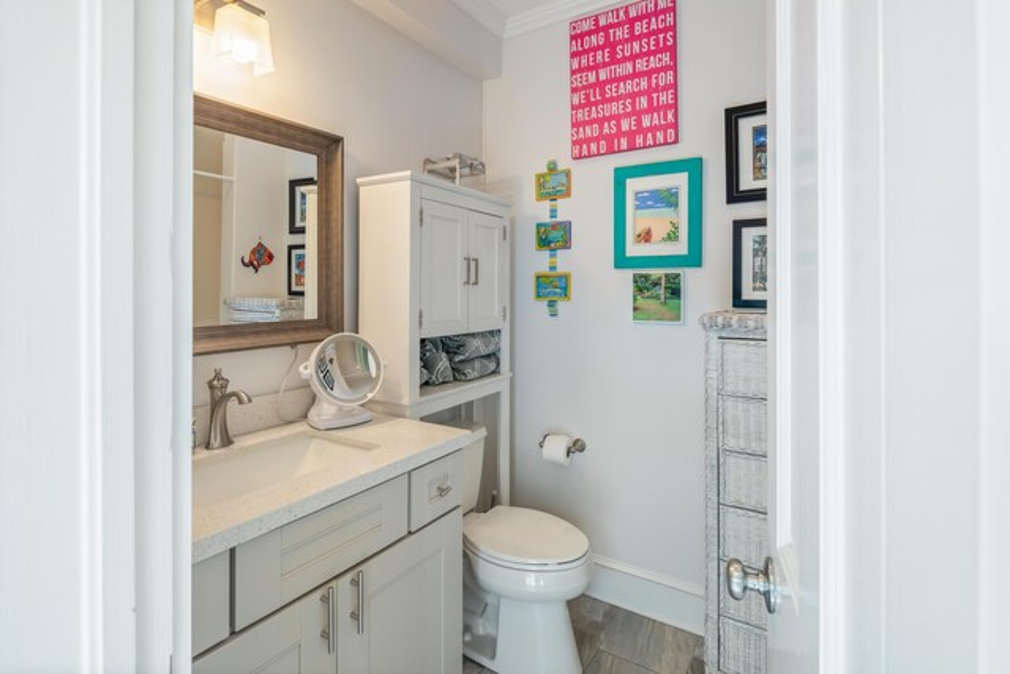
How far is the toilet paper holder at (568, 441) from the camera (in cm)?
220.7
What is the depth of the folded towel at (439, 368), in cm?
191.4
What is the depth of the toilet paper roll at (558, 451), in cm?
217.4
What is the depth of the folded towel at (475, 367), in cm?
208.0
